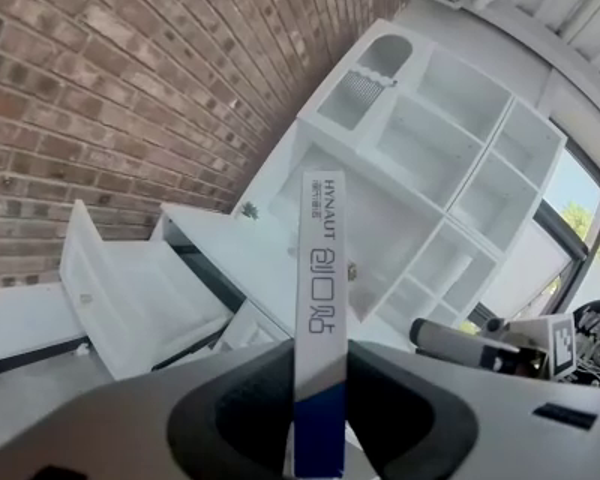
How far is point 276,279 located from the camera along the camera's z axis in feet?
2.336

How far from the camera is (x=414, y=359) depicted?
0.266 feet

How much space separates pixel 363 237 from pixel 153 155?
0.926 metres

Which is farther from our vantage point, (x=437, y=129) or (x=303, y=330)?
(x=437, y=129)

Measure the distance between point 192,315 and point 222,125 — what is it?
0.661 meters

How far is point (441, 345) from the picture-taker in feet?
0.524

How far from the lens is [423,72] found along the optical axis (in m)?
0.828

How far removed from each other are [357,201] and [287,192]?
1.203 ft

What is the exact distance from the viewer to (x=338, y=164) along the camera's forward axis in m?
1.096

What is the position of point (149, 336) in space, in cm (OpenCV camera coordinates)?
(-24.8, 15.9, 32.3)

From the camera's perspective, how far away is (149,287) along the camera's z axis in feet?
1.928

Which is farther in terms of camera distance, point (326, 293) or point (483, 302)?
point (483, 302)

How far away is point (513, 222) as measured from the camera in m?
0.677

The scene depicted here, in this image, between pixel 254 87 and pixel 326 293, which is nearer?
pixel 326 293

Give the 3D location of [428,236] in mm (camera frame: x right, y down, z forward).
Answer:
(472, -12, 761)

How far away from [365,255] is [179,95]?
0.981 metres

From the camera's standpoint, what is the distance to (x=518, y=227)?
631 millimetres

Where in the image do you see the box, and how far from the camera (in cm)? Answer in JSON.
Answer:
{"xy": [320, 317], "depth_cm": 9.8}
